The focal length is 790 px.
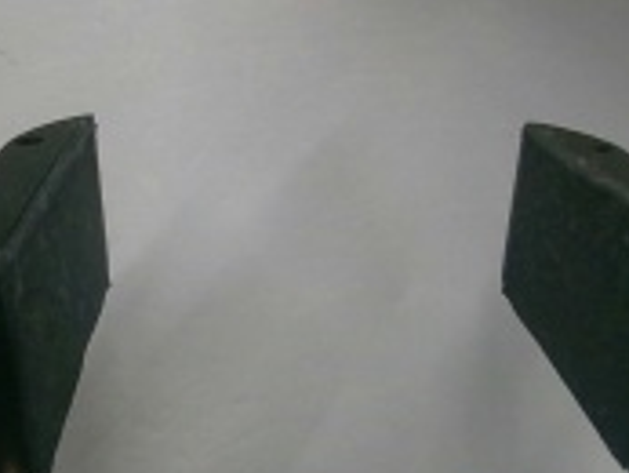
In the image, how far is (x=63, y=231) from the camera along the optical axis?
0.269ft

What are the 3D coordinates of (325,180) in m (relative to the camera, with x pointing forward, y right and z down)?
(0.135, 0.002, -0.010)

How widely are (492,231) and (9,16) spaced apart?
0.309 ft

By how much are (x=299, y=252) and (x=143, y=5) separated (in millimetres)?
58

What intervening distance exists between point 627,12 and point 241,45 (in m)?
0.084

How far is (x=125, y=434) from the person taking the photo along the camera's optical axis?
0.109m

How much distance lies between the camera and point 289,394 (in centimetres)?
11.7

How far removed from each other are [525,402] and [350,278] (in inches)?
1.28

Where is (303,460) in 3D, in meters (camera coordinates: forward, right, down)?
(0.113, -0.002, 0.032)

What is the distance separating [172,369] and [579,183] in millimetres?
62

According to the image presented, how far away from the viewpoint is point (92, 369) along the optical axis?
0.112 metres

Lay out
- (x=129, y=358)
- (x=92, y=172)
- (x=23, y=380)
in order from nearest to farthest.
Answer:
(x=23, y=380) < (x=92, y=172) < (x=129, y=358)

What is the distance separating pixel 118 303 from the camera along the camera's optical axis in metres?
0.118

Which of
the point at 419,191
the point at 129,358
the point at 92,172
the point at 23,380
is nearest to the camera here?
the point at 23,380

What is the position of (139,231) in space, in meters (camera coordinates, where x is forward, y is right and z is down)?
(0.124, -0.028, -0.001)

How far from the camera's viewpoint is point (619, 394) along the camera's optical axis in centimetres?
8.3

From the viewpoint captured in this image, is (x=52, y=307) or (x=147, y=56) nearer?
(x=52, y=307)

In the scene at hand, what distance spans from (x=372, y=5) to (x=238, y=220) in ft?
0.186

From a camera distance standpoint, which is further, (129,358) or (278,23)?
(278,23)

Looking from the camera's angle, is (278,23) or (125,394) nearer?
(125,394)

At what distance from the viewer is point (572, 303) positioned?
0.090 metres

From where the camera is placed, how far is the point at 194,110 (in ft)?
0.448

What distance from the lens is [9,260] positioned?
6.8cm
